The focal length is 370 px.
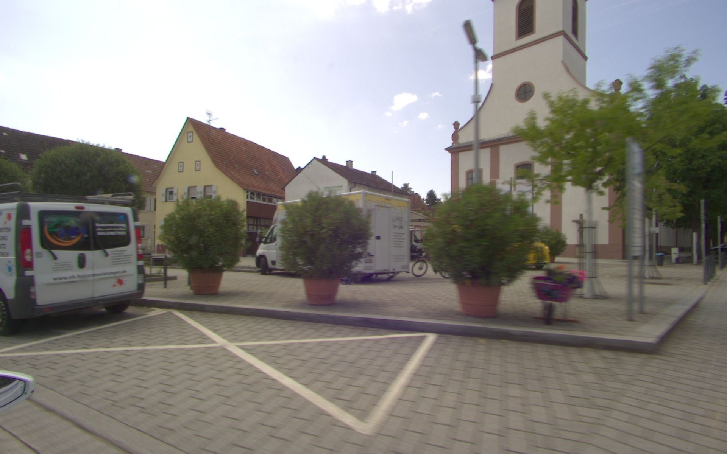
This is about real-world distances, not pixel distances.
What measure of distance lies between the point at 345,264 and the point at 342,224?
0.93 meters

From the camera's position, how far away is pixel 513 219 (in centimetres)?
549

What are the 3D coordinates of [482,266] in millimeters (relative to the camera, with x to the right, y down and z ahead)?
(1911, 497, 5973)

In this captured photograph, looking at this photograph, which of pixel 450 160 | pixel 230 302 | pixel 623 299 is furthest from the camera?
pixel 450 160

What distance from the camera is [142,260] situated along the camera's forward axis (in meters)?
6.78

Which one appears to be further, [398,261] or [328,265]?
[398,261]

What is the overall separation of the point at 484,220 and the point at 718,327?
4490 millimetres

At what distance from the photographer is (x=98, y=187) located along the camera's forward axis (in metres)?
11.5

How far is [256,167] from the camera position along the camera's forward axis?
1606 inches

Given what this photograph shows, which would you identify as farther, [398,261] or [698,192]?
[698,192]

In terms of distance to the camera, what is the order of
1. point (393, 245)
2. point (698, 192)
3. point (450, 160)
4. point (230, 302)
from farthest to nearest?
point (450, 160) → point (698, 192) → point (393, 245) → point (230, 302)

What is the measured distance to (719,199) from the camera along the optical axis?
23552 mm

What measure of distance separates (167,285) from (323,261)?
5.65 m

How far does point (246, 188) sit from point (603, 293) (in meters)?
29.4

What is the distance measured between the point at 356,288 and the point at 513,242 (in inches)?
216

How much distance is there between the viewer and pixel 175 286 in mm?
9823

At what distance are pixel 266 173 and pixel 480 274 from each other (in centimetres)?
3911

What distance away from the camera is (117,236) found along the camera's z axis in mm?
7044

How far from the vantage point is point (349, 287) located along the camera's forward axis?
34.8 feet

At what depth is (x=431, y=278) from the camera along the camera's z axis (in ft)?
48.4

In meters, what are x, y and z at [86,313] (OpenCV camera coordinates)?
(-4.97, 1.37, 6.67)

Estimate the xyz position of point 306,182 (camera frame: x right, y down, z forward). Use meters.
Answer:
(-4.97, -4.32, 32.19)

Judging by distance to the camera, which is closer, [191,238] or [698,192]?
[191,238]
